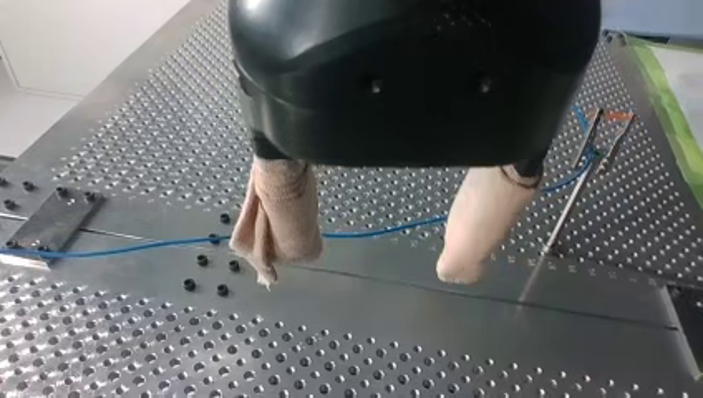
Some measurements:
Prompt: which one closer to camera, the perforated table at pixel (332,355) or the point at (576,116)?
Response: the perforated table at pixel (332,355)

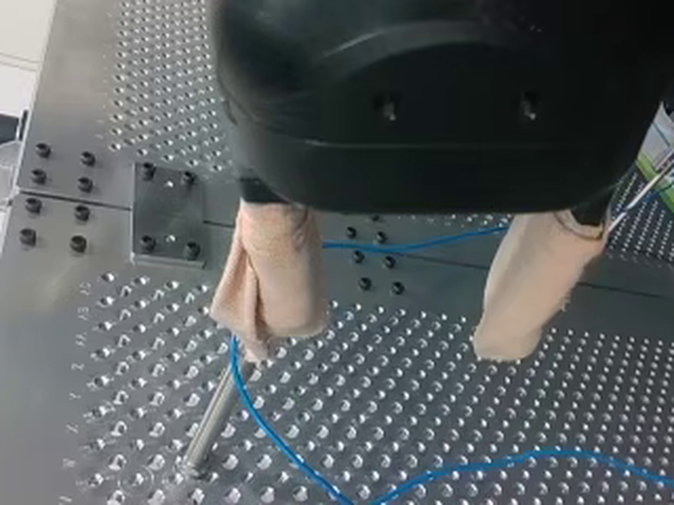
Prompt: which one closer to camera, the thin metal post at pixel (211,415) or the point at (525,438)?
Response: the thin metal post at pixel (211,415)

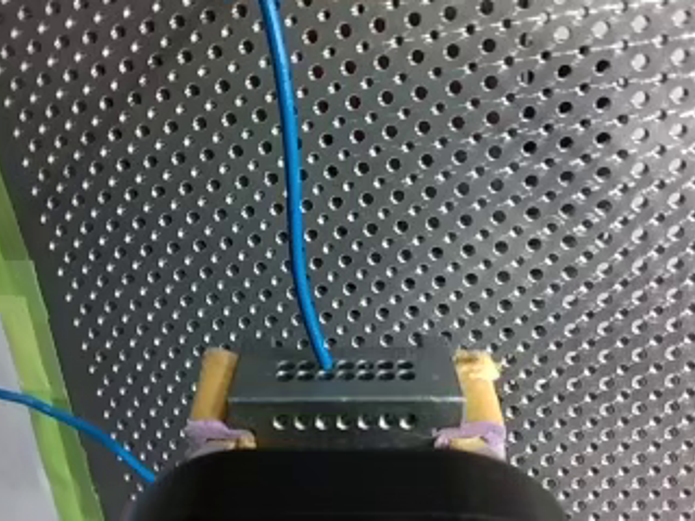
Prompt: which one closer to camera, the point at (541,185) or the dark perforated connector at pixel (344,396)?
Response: the dark perforated connector at pixel (344,396)

